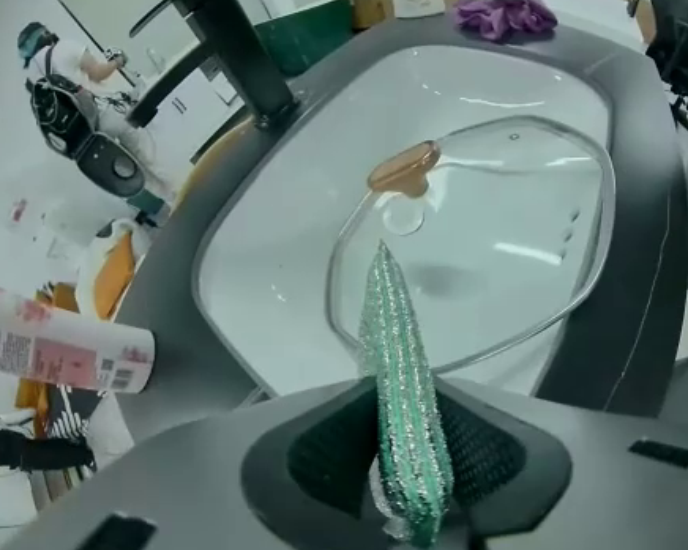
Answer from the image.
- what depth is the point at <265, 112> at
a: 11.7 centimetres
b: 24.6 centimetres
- b
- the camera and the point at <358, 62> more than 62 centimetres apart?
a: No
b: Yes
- a
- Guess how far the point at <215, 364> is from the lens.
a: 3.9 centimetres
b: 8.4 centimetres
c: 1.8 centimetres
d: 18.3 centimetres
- d
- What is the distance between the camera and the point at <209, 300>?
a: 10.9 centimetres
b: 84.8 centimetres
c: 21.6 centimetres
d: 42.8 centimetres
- c
